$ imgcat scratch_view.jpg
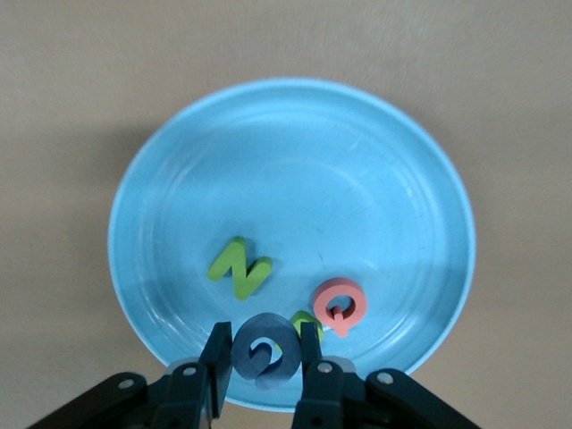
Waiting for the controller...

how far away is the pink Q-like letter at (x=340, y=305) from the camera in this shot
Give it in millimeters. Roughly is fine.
216

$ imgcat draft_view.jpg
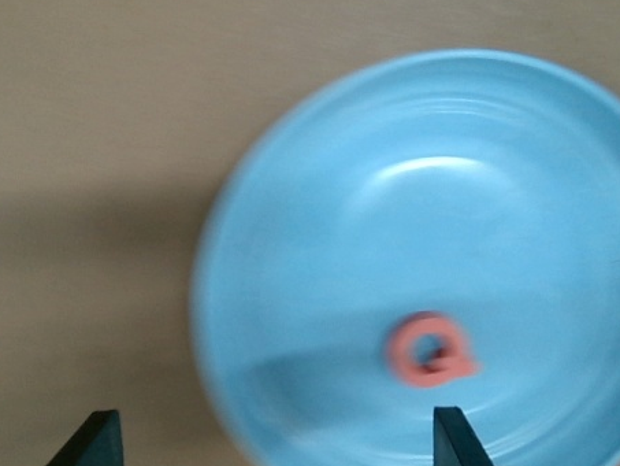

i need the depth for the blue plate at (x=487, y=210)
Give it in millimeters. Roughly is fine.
219

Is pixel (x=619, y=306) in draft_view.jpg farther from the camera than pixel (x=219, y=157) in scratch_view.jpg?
yes

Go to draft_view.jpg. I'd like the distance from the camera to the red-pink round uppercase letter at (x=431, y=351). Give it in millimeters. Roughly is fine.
230

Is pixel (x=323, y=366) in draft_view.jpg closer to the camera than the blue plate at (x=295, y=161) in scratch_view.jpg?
no

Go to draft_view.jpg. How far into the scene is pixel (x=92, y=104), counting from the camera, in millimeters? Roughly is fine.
207

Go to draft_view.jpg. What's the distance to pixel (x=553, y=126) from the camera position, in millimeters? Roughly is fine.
206

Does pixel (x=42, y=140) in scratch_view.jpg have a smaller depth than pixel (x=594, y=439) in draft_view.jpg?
yes

